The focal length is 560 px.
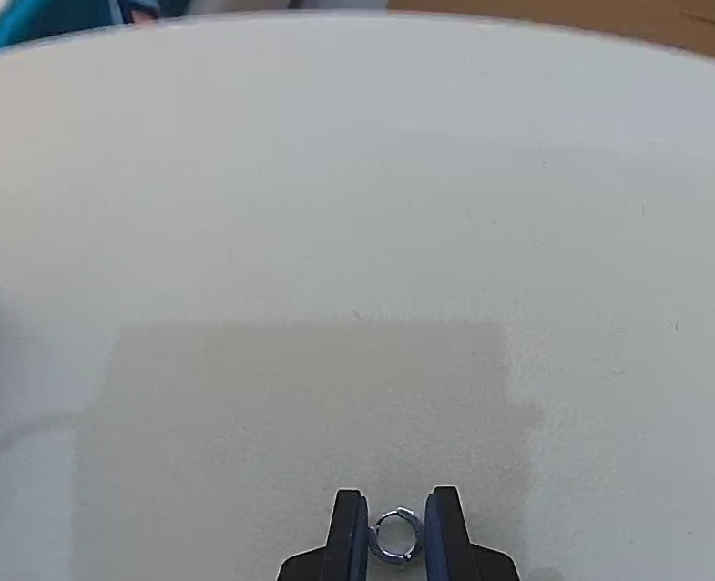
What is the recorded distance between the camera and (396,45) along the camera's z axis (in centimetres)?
19.5

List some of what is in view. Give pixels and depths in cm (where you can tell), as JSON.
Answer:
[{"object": "white table", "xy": [474, 177], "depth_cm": 16.5}, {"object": "small silver ring", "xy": [394, 534]}]

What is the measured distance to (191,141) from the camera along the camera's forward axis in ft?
0.601

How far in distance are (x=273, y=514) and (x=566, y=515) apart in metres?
0.071

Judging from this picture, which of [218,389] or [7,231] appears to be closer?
[218,389]

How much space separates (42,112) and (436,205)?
17.1 centimetres

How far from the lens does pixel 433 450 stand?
0.429 feet

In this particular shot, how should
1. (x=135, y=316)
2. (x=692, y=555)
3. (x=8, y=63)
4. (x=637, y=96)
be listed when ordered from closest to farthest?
(x=692, y=555), (x=135, y=316), (x=637, y=96), (x=8, y=63)

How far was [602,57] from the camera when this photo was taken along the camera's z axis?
18.6 cm

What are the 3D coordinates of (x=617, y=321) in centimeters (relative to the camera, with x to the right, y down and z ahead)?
(7.0, 0.7, 14.0)

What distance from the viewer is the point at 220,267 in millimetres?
159

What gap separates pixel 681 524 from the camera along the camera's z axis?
0.114 meters

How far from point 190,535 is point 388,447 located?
0.180 ft

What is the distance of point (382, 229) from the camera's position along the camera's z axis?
16.0cm

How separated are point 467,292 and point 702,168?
0.316 feet

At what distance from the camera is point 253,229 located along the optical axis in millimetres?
164

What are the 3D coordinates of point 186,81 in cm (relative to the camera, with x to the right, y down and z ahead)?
(-6.5, -8.1, 19.8)

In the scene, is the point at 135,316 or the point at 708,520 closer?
the point at 708,520
